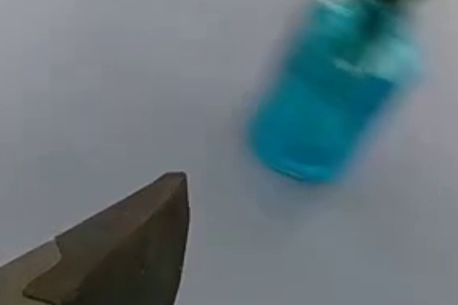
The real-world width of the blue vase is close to 6 cm.
